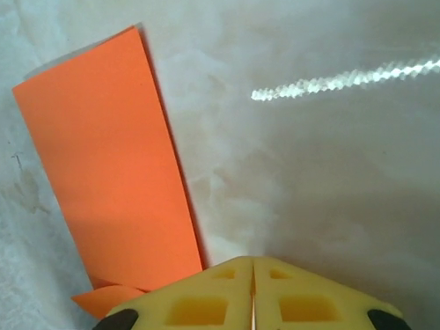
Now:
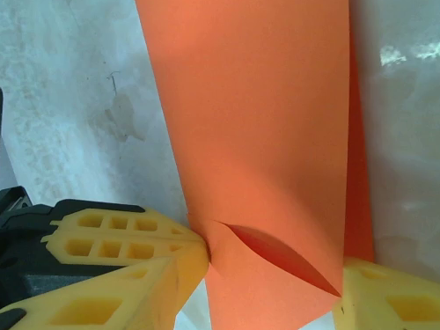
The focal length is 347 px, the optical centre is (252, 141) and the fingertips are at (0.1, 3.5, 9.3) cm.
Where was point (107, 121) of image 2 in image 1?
[17, 193]
